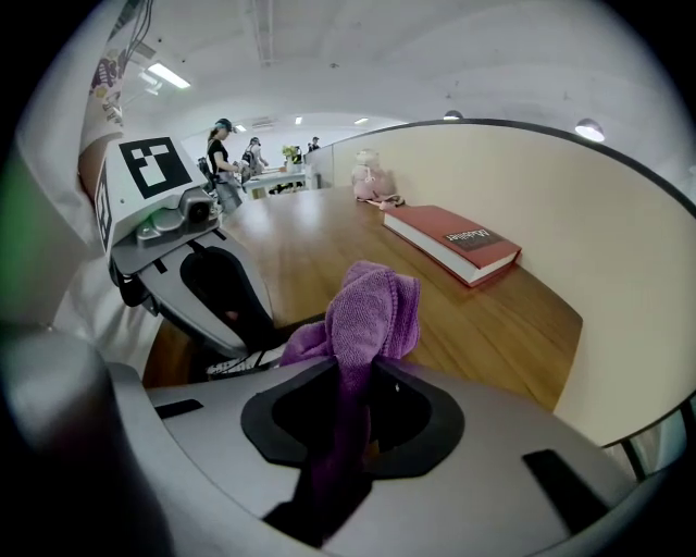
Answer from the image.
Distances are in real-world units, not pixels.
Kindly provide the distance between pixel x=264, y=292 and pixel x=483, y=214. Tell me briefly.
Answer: Around 16.5 in, point to point.
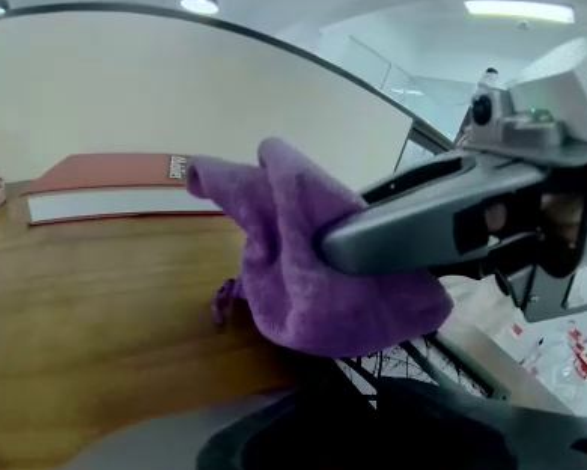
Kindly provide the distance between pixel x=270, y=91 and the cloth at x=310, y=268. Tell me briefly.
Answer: Around 15.6 in, point to point.
